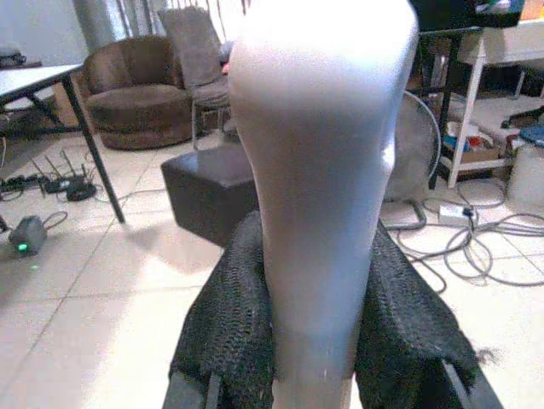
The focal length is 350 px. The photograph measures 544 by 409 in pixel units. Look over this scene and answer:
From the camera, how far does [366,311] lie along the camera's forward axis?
0.066 metres

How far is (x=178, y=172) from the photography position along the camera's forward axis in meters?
1.221

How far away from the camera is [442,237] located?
48.12 inches

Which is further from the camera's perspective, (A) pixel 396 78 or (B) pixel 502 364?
(B) pixel 502 364

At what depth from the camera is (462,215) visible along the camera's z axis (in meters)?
1.265

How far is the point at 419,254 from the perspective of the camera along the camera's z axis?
115.9cm

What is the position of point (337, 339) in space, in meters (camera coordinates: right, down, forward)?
(0.012, 0.026, 0.066)

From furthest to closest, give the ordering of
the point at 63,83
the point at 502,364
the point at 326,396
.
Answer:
the point at 63,83 > the point at 502,364 > the point at 326,396

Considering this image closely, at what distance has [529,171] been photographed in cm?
126.8

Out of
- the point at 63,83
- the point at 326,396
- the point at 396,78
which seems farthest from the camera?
the point at 63,83

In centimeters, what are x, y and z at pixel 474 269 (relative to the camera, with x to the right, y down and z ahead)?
(63.6, 20.4, 108.0)

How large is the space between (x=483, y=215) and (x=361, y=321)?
4.820 feet

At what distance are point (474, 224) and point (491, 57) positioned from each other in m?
0.602

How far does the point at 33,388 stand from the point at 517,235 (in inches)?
60.13

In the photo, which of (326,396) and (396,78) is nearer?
(396,78)

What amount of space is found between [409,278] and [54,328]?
1.208 meters

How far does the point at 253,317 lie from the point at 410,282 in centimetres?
3.0

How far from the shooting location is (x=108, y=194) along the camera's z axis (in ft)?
4.566

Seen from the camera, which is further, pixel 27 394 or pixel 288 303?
pixel 27 394

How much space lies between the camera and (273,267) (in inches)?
2.44

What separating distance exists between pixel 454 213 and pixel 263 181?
4.611 feet

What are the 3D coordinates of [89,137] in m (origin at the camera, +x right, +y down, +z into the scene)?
(-0.658, -0.242, 1.252)

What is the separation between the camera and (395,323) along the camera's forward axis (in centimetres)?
5.8
